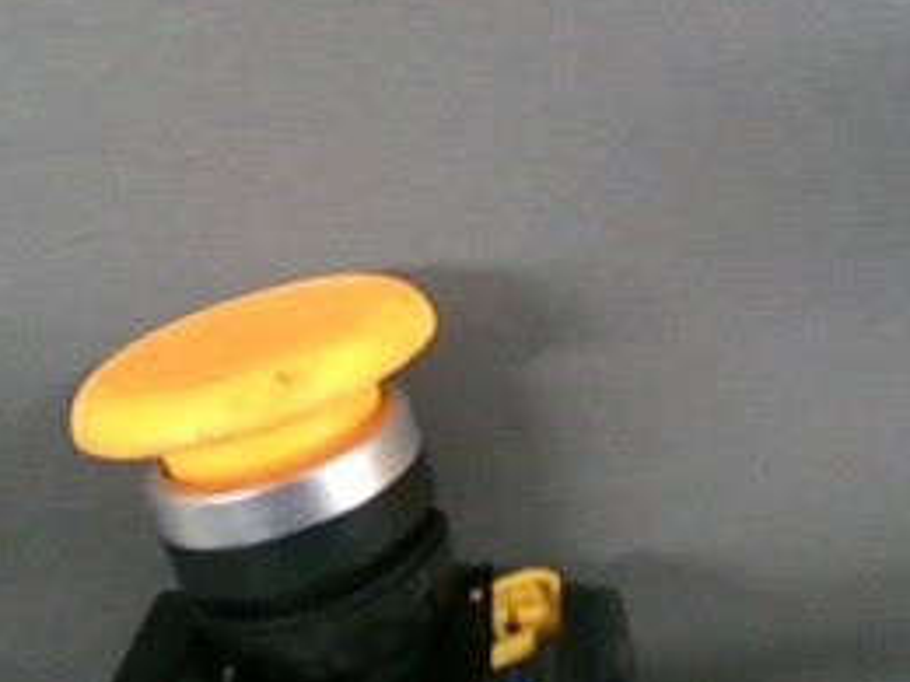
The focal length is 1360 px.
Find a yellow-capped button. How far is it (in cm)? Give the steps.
Pixel: (246, 393)
Opposite edges: (80, 448), (432, 330)
Size in pixels = sqrt((432 - 80)^2 + (448 - 330)^2) = 371 px
Actual size ≈ 3.9 cm
Distance from the camera = focal length * actual size / size in pixels = 1360 * 3.9 / 371 = 14.3 cm
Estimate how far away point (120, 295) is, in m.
0.17
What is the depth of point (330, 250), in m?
0.17
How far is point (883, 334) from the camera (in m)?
0.16
